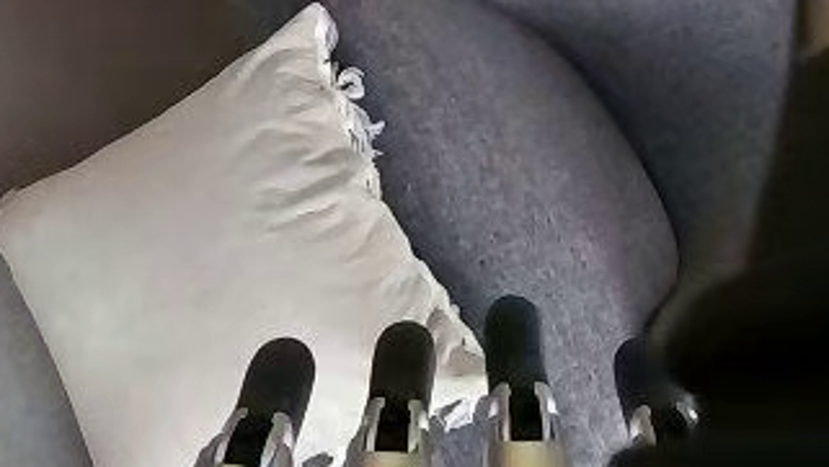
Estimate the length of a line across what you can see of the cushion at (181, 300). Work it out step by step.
True size ≈ 34.6 cm
Edge pixels: (54, 356), (388, 211)
Size in the image = sqrt((388 - 54)^2 + (356 - 211)^2) = 364 px
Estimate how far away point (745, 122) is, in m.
1.20
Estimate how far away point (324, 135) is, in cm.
72.7
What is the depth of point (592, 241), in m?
0.91
